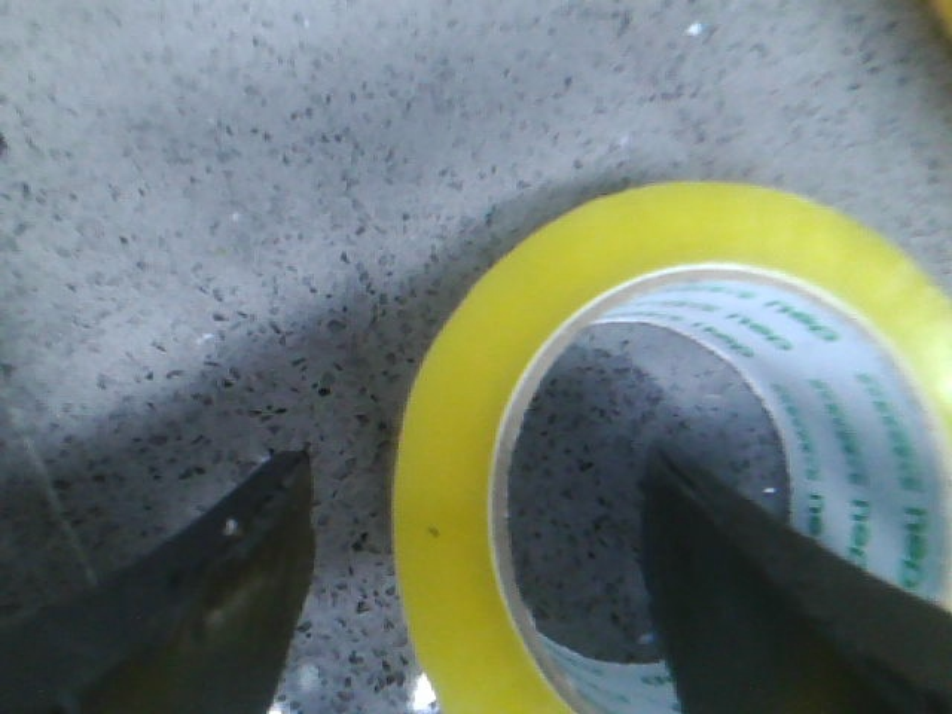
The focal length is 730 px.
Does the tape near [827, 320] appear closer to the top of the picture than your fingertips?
Yes.
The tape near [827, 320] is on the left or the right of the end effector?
Right.
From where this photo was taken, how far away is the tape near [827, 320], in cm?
Around 13.0 cm.
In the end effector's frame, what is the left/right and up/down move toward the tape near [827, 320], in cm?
Right 6.2 cm, then up 2.7 cm.
